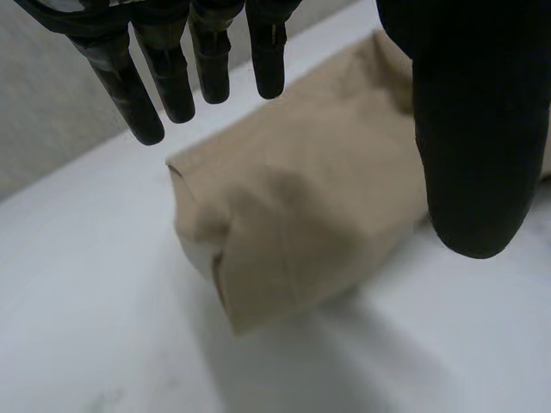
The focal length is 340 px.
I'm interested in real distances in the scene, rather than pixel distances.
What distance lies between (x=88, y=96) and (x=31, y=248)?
0.34 m

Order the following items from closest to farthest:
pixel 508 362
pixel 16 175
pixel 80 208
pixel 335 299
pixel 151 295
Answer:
pixel 508 362 → pixel 335 299 → pixel 151 295 → pixel 80 208 → pixel 16 175

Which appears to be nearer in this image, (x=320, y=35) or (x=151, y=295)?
(x=151, y=295)

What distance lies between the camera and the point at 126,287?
0.29 m

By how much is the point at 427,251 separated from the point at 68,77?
2.176ft

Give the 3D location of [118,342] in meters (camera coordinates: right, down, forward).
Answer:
(-0.114, 0.096, 0.243)

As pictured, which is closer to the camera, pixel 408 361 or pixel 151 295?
pixel 408 361

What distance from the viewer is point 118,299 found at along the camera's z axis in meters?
0.28

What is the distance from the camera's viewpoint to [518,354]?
15.2 centimetres

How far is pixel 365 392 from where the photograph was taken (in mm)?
160

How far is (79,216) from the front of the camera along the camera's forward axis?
44.0 centimetres

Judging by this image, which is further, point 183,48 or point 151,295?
point 183,48

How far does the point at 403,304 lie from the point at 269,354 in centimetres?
8.1

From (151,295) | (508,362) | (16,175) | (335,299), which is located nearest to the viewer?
(508,362)

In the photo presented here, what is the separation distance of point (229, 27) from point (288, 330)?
677mm

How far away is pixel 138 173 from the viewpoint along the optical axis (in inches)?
18.99

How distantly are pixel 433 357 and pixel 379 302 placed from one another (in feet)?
0.13

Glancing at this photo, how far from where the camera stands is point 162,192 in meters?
0.41

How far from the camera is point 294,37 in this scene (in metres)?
0.76

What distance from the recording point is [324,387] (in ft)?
0.55

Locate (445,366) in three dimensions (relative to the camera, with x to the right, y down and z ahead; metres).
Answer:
(0.080, 0.074, 0.158)

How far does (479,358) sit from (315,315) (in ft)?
0.28

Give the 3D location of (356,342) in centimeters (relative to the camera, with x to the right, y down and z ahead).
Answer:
(4.3, 7.1, 18.1)
